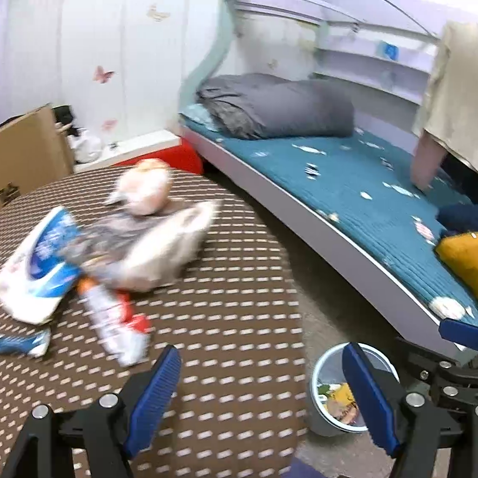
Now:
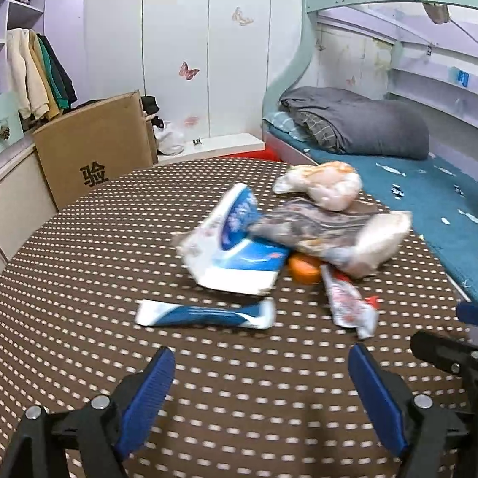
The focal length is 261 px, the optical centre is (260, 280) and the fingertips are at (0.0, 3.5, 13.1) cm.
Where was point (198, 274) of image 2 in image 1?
[11, 307]
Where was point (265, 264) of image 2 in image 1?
[58, 290]
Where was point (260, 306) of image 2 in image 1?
[44, 333]
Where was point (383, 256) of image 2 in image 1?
[169, 263]
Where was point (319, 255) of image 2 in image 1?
[94, 274]
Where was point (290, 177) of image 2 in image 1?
[117, 184]
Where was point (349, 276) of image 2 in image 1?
[131, 291]
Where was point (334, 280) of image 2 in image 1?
[111, 299]
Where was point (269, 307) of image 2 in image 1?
[47, 335]
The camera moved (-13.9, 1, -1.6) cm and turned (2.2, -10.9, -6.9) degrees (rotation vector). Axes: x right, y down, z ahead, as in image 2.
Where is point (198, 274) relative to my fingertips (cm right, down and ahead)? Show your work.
In image 1: (11, 307)
Lens distortion: too large to triangulate
Depth by eye ≈ 20.0 cm
Right of the camera ≈ -4.9 cm
Down from the camera ≈ -0.4 cm
Offset = (right, down, depth) - fingertips = (-4.9, -0.4, 20.0) - (0.0, 3.5, 13.1) = (-4.9, -3.9, 6.9) cm
Between the fingers? no
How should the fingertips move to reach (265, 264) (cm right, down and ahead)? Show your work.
In image 1: (58, 290)
Lens distortion: too large to triangulate
Depth by eye ≈ 21.4 cm
Right of the camera = (x - centre x) · depth / focal length = (265 - 260) · 21.4 / 261 = 0.4 cm
Down from the camera = (y - centre y) · depth / focal length = (264 - 280) · 21.4 / 261 = -1.3 cm
Offset = (right, down, depth) - fingertips = (0.4, -1.3, 21.4) - (0.0, 3.5, 13.1) = (0.4, -4.8, 8.3) cm
Between the fingers? no
